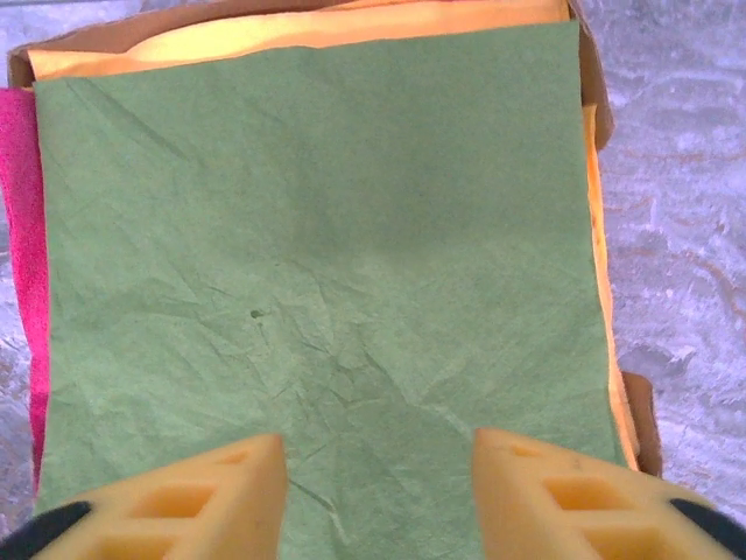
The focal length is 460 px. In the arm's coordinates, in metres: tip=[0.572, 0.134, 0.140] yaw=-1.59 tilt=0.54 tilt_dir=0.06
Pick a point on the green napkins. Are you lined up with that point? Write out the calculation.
Green napkins: at (315, 233)
Going straight down, the gripper lands at: (387, 406)
Offset right in the image ≈ -0.023 m
Offset up in the image ≈ 0.058 m
Image right, in the arm's axes = (cos(yaw), sin(yaw)) = (cos(-1.59), sin(-1.59)) = (-0.019, -1.000)
Image up, in the arm's axes = (-sin(yaw), cos(yaw)) = (1.000, -0.019)
Move = offset right · image right + offset up · image up = -0.023 · (-0.019, -1.000) + 0.058 · (1.000, -0.019) = (0.058, 0.022) m
Target = tip + move = (0.572, 0.134) + (0.058, 0.022) = (0.630, 0.156) m
Length of the move = √(0.058² + 0.022²) = 0.062 m
Lined up (within 0.02 m)? 0.062 ≥ 0.02, so no
